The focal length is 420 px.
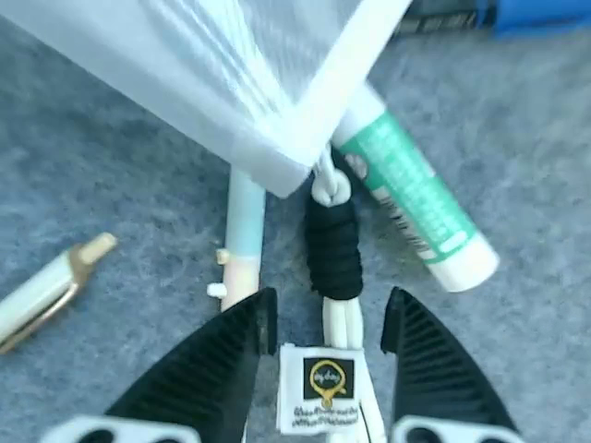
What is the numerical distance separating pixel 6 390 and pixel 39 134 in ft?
0.314

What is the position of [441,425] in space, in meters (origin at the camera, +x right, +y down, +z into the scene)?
(0.025, 0.038, 0.077)

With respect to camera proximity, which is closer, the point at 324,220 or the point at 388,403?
the point at 324,220

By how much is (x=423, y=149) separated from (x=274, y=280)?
0.224ft

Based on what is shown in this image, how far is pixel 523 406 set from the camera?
158 millimetres

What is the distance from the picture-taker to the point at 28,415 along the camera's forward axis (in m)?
0.155

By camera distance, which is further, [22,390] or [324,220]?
[22,390]

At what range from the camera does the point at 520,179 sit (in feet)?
0.471

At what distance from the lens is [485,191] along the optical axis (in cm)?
14.4

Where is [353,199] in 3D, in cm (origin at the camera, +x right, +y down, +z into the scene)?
(1.6, -0.8, 14.3)

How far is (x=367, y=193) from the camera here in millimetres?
143

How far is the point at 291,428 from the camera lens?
0.444 feet

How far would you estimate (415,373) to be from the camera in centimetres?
9.1

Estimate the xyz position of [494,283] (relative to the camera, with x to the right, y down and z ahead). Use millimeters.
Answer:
(67, 22, 149)

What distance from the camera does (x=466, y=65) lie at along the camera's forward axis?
137 millimetres

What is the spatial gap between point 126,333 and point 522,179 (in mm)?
148

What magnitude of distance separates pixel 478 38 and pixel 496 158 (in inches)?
1.56

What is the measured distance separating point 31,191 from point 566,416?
0.691 ft

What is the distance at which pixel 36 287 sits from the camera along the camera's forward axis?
0.451 ft

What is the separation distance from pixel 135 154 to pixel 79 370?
8.2 centimetres
